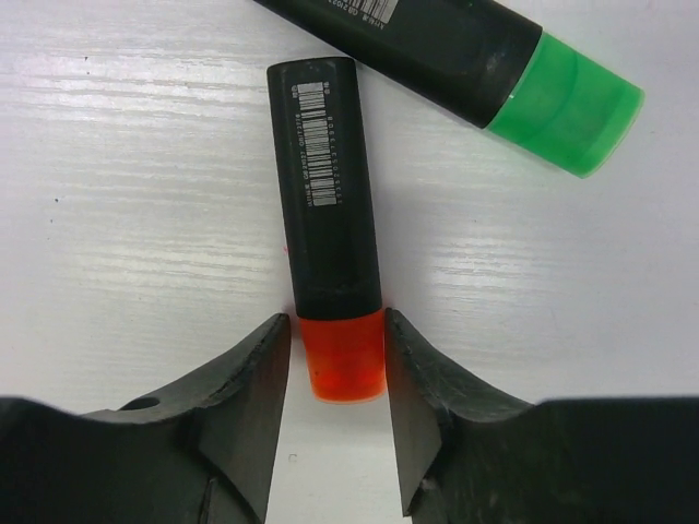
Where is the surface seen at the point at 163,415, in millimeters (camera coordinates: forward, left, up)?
(63, 28, -22)

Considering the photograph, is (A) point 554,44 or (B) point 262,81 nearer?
(A) point 554,44

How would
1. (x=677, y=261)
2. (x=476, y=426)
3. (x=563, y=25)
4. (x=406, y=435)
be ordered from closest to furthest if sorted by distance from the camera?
(x=476, y=426) < (x=406, y=435) < (x=563, y=25) < (x=677, y=261)

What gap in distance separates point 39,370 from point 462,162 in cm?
17.4

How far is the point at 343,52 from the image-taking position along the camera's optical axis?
119 millimetres

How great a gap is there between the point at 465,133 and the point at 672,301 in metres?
0.092

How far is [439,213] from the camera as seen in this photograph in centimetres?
13.5

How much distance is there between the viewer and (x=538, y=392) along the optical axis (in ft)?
0.523

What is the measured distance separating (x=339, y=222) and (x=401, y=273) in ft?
0.104

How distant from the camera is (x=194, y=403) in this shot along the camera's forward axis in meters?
0.074

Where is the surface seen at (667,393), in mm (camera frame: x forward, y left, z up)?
(157, -116, -47)

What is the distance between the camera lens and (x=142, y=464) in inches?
1.98

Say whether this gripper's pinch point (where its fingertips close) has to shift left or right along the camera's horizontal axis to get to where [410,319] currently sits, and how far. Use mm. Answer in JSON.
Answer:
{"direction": "right", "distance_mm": 25}

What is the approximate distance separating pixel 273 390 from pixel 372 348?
36 mm

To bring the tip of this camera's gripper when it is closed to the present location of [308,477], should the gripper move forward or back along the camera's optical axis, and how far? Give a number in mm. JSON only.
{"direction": "forward", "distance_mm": 31}

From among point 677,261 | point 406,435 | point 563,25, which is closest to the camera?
point 406,435

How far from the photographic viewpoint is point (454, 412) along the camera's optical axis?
0.064 metres

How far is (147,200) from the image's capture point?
138mm

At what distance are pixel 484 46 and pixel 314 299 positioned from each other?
8.1 cm

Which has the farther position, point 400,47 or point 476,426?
point 400,47

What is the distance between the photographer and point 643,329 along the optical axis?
0.148 meters

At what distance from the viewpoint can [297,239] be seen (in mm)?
126

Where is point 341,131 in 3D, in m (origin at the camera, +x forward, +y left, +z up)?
(0.116, 0.003, 0.036)

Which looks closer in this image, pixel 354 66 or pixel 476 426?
pixel 476 426

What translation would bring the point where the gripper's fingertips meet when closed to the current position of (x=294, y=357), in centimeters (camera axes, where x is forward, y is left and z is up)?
(0.8, 1.6, -1.4)

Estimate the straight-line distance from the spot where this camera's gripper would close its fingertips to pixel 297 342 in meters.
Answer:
0.017

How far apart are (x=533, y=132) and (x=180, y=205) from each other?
106 mm
